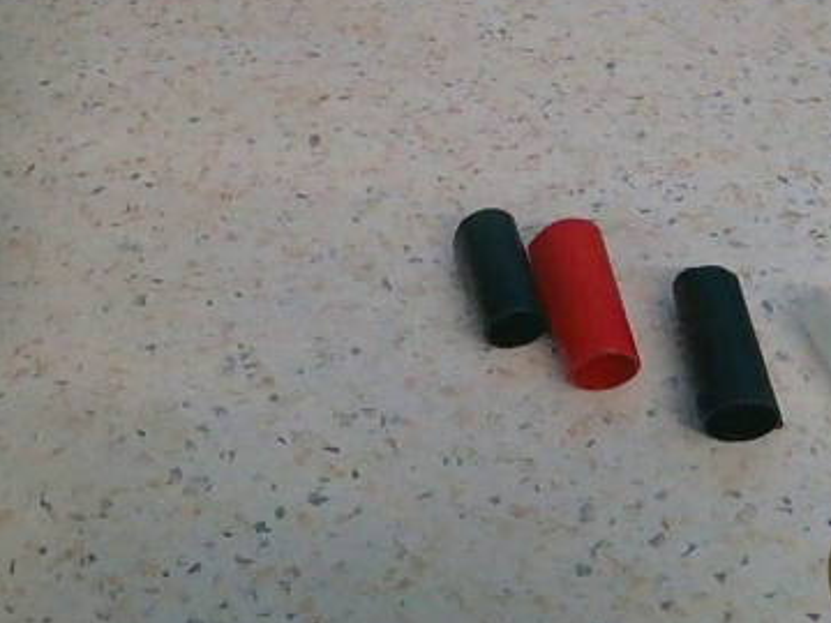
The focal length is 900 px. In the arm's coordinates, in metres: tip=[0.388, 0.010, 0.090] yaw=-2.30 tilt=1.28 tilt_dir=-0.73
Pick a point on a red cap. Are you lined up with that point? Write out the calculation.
Red cap: pixel (582, 303)
Where the gripper would land, going straight down: below the image
Error right in the image ≈ 0.043 m
Error up in the image ≈ 0.084 m
Image right, in the arm's axes = (cos(yaw), sin(yaw)) = (cos(-2.30), sin(-2.30)) = (-0.666, -0.746)
Image up, in the arm's axes = (-sin(yaw), cos(yaw)) = (0.746, -0.666)
Move = error right * image right + error up * image up = 0.043 * (-0.666, -0.746) + 0.084 * (0.746, -0.666) = (0.034, -0.088) m
Goal = tip + move = (0.388, 0.010) + (0.034, -0.088) = (0.422, -0.078) m
Length of the move = sqrt(0.034^2 + (-0.088)^2) = 0.094 m
Lined up (within 0.02 m)? 0.094 >= 0.02, so no
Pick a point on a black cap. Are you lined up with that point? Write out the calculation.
Black cap: pixel (499, 275)
Where the gripper would land, going straight down: below the image
Error right in the image ≈ 0.026 m
Error up in the image ≈ 0.094 m
Image right, in the arm's axes = (cos(yaw), sin(yaw)) = (cos(-2.30), sin(-2.30)) = (-0.666, -0.746)
Image up, in the arm's axes = (-sin(yaw), cos(yaw)) = (0.746, -0.666)
Move = error right * image right + error up * image up = 0.026 * (-0.666, -0.746) + 0.094 * (0.746, -0.666) = (0.053, -0.082) m
Goal = tip + move = (0.388, 0.010) + (0.053, -0.082) = (0.441, -0.072) m
Length of the move = sqrt(0.053^2 + (-0.082)^2) = 0.098 m
Lined up (within 0.02 m)? 0.098 >= 0.02, so no
